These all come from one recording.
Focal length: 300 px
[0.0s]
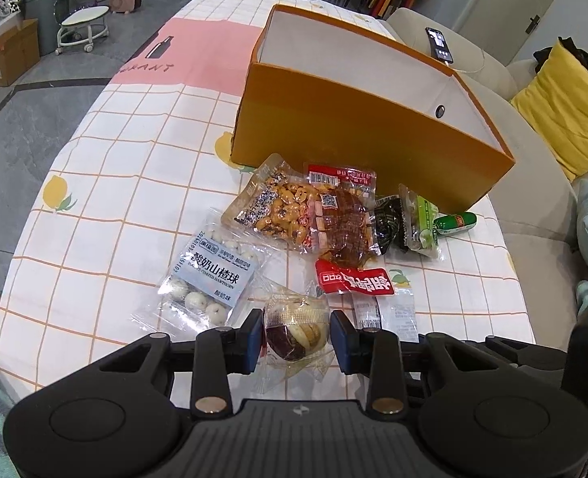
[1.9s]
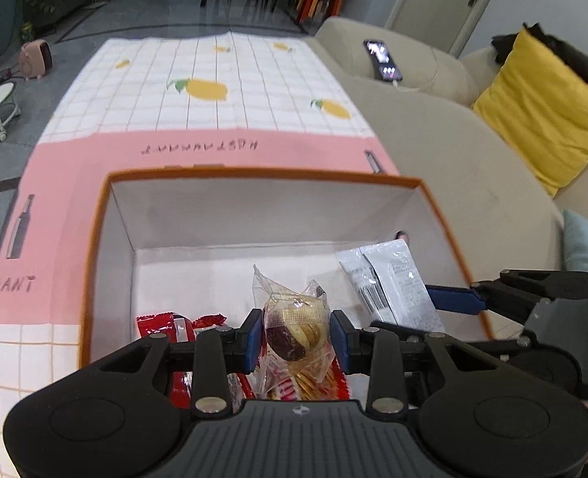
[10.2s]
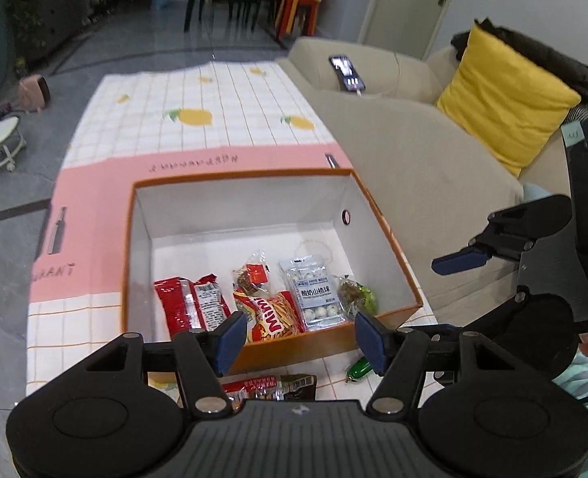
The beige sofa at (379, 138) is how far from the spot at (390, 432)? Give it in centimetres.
about 74.5 centimetres
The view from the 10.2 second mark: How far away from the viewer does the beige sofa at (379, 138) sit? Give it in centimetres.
about 70.6 centimetres
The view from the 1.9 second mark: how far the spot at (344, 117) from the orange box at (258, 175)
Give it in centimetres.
about 36.7 centimetres
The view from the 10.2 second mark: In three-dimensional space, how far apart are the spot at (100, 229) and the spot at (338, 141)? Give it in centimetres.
about 52.4 centimetres
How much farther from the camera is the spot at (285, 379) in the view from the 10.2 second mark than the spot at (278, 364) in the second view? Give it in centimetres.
18.0 centimetres
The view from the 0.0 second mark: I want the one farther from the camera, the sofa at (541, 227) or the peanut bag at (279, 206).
the sofa
